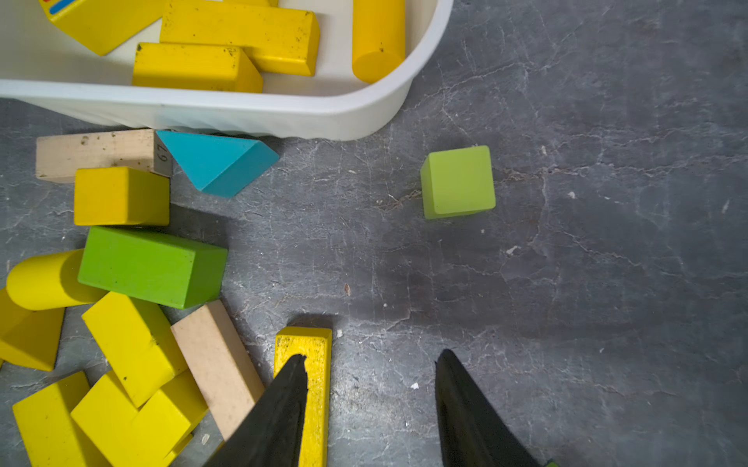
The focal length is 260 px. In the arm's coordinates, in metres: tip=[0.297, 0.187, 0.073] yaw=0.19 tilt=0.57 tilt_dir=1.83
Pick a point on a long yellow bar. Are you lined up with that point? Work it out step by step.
Long yellow bar: at (320, 348)
Spot straight below the gripper: (373, 327)
Offset right in the image ≈ -0.029 m
Offset up in the image ≈ -0.008 m
Image right, in the arm's axes = (cos(yaw), sin(yaw)) = (cos(0.19), sin(0.19)) = (0.982, 0.189)
Image up, in the arm's axes = (-sin(yaw), cos(yaw)) = (-0.189, 0.982)
Move = offset right × image right + offset up × image up = -0.029 × (0.982, 0.189) + (-0.008) × (-0.189, 0.982) = (-0.027, -0.013) m
Target = tip + move = (0.297, 0.187) + (-0.027, -0.013) = (0.270, 0.174) m
Length of the move = √((-0.027)² + (-0.013)²) = 0.030 m
Lined up (within 0.02 m)? 0.030 ≥ 0.02, so no
